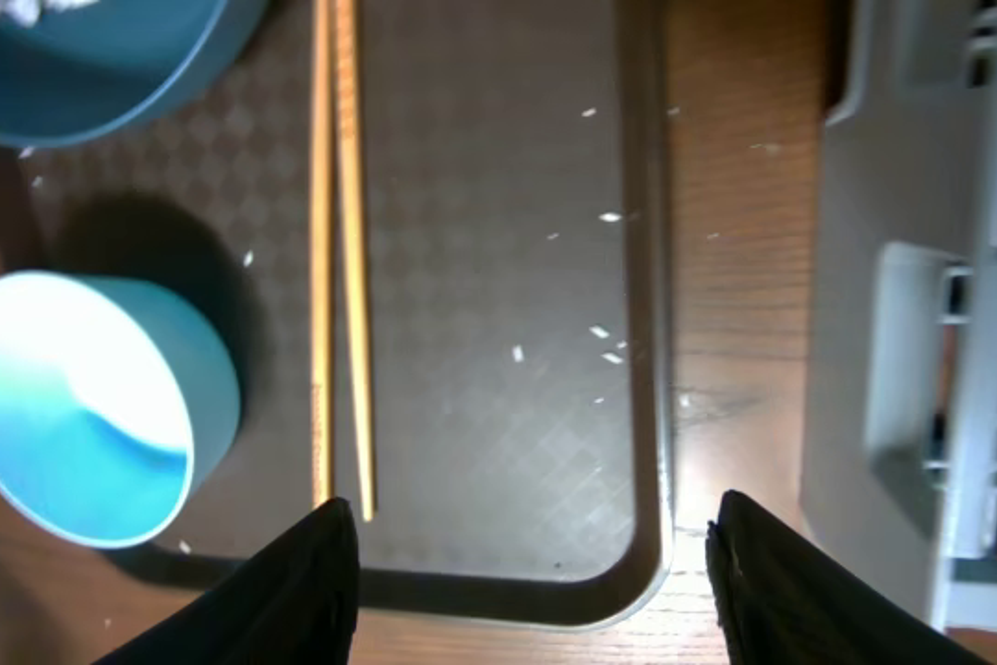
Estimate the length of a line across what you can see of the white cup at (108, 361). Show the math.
Real size ≈ 11.6 cm
Endpoints: (4, 493), (166, 290)
Apparent size = √((166 - 4)² + (493 - 290)²) = 260 px
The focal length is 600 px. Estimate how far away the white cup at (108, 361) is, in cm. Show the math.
Distance = focal length × real size / apparent size = 600 × 11.6 / 260 = 26.8 cm
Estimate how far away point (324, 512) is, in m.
0.09
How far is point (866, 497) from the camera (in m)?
0.17
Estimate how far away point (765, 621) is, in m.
0.08
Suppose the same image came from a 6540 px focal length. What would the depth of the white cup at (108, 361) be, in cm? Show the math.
Distance = focal length × real size / apparent size = 6540 × 11.6 / 260 = 291.8 cm
